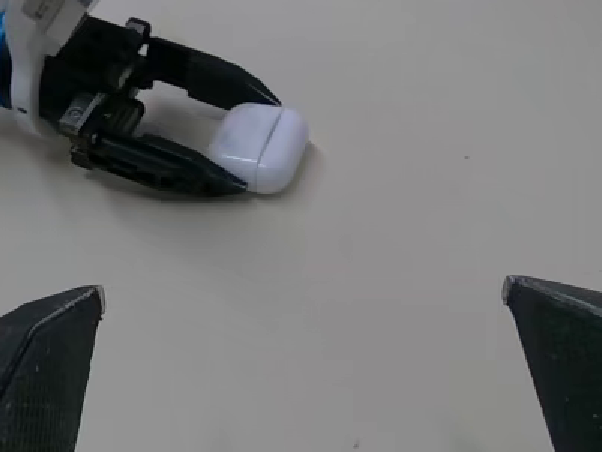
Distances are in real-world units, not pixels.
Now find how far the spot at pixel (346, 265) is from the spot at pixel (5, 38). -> 0.172 meters
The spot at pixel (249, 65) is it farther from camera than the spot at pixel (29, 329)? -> yes
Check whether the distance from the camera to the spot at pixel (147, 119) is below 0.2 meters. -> no
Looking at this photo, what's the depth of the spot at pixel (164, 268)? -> 0.245 meters
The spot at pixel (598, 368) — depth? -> 0.079 meters
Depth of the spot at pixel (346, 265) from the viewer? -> 0.246 meters
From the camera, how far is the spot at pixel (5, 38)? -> 0.239 meters
